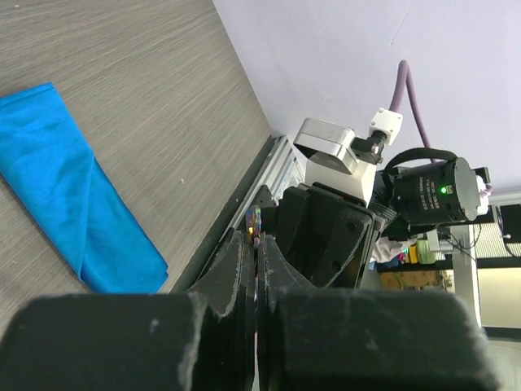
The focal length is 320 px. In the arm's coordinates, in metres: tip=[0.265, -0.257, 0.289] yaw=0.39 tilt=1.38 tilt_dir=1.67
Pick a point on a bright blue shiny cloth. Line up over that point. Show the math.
Bright blue shiny cloth: at (50, 166)
Going straight down, the gripper lands at: (3, 273)
Offset right in the image ≈ 0.006 m
Offset up in the image ≈ 0.104 m
Image right, in the arm's axes = (cos(yaw), sin(yaw)) = (cos(0.39), sin(0.39)) = (0.925, 0.380)
Image up, in the arm's axes = (-sin(yaw), cos(yaw)) = (-0.380, 0.925)
Move = offset right × image right + offset up × image up = 0.006 × (0.925, 0.380) + 0.104 × (-0.380, 0.925) = (-0.034, 0.098) m
Goal = tip + move = (0.265, -0.257) + (-0.034, 0.098) = (0.231, -0.159) m
Distance to move = √((-0.034)² + 0.098²) = 0.104 m
Lined up before moving (within 0.02 m)? 0.104 ≥ 0.02, so no
